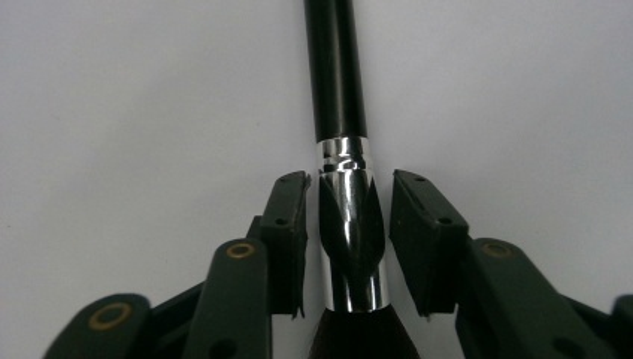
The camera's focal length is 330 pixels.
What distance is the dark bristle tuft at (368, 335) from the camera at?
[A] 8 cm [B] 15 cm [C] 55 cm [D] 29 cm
[A]

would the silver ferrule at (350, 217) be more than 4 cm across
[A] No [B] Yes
[A]

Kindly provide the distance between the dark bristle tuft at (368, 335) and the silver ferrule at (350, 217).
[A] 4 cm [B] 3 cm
[B]

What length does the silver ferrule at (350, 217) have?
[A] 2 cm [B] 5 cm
[B]

